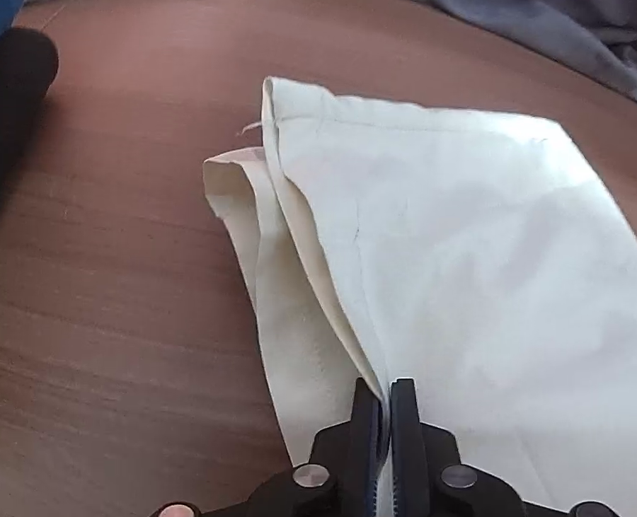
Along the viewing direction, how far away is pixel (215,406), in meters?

0.145 m

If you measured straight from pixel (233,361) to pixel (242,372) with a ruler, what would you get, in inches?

0.2 in

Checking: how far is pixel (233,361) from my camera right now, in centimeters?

15.4 cm

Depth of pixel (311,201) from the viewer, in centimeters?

14.7 cm

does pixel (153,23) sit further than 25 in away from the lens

no

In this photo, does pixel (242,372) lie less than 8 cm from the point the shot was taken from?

no

